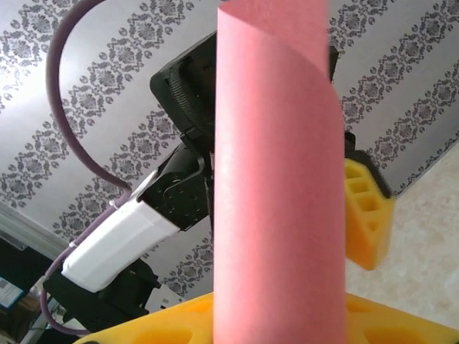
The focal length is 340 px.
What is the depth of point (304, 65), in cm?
6.1
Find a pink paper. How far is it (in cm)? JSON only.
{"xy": [279, 314], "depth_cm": 5.6}
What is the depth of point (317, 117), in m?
0.061
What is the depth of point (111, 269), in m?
0.389
